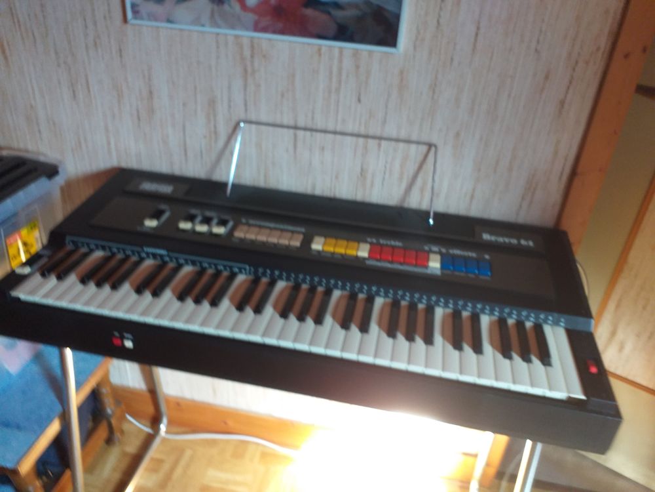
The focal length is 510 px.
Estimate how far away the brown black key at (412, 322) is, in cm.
78.5
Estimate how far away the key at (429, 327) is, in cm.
78.1
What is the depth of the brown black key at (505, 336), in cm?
75.6
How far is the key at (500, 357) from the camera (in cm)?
75.0
